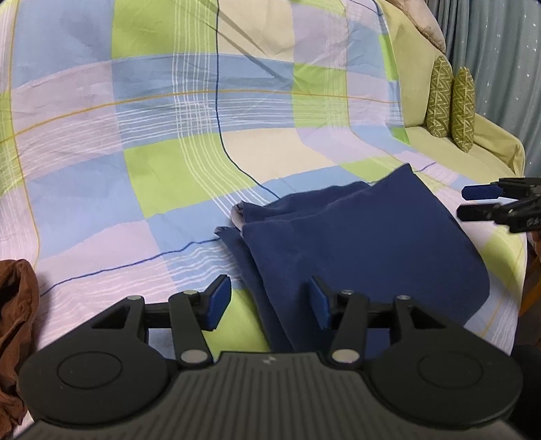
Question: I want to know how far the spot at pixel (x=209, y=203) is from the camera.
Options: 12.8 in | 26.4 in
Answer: 12.8 in

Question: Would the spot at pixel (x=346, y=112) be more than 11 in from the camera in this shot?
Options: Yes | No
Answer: Yes

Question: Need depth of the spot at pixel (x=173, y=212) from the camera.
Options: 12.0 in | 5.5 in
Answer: 12.0 in

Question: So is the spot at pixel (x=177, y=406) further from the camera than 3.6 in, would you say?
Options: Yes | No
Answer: No

